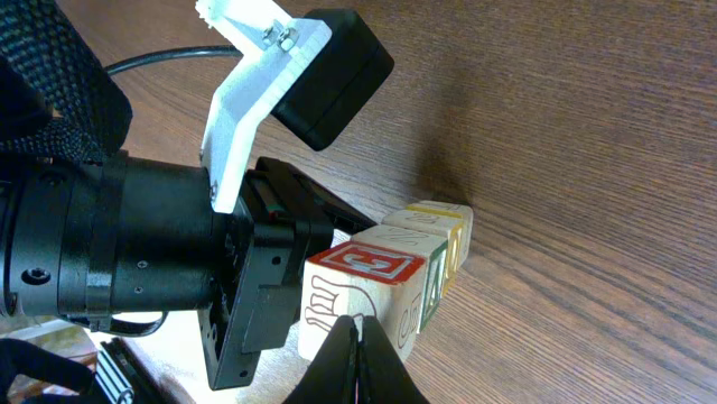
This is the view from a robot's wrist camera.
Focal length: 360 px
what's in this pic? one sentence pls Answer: A black robot arm and gripper are next to a row of white toy blocks with colored markings on a brown wood-grain surface.
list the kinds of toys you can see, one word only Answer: Blocks
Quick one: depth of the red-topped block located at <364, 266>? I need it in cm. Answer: about 10.9 centimeters
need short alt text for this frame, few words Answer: Robot gripper beside toy blocks
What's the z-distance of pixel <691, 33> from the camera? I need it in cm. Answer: about 14.6 centimeters
